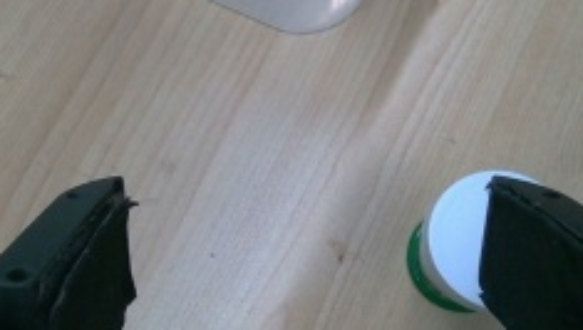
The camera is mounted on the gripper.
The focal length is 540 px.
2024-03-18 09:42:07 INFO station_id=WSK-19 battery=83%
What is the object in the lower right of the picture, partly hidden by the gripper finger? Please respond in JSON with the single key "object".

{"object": "round container with a white top and a green lower part"}

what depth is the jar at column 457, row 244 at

156 mm

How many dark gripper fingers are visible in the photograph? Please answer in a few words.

Two gripper fingers.

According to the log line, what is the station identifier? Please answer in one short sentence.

The station identifier is WSK-19.

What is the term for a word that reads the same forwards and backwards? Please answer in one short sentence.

Such a word is called a palindrome.

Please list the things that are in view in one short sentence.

The view shows a wooden surface, two black gripper fingers, a white and green round container, and part of a smooth grey object.

